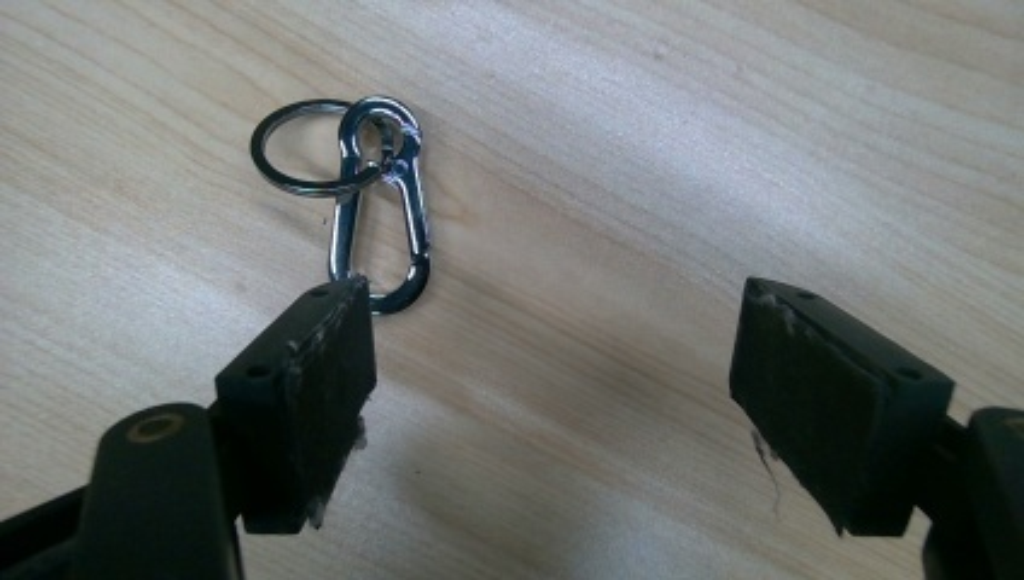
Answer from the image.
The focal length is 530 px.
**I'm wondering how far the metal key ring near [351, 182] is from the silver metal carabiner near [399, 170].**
about 0.011 metres

